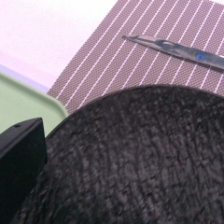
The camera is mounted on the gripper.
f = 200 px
The mat at (x=153, y=60) is how far from the camera?
[A] 120.3cm [B] 36.0cm [C] 19.7cm [D] 65.8cm
Answer: C
Does point (x=105, y=144) fall at a range of less than 11cm from the camera?
[A] No [B] Yes
Answer: A
Seen from the camera, which is farther off, point (x=193, y=39) or point (x=190, y=153)?
[A] point (x=193, y=39) [B] point (x=190, y=153)
Answer: A
Is point (x=59, y=93) in front of point (x=101, y=103), as seen from the camera?
[A] No [B] Yes
Answer: A
